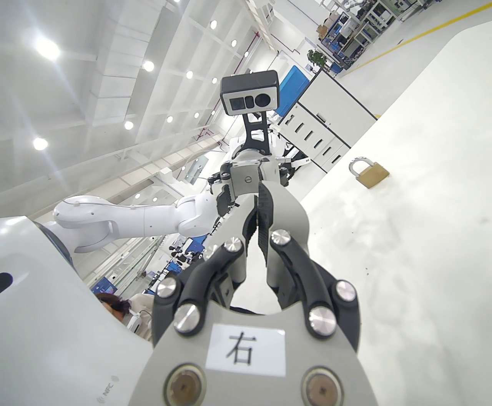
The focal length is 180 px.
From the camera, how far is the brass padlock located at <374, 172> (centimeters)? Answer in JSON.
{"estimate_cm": 31.3}
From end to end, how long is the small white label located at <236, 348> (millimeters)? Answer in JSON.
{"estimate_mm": 21}
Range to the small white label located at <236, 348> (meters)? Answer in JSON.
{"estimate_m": 0.047}
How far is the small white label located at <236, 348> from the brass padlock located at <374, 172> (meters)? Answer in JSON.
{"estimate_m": 0.356}
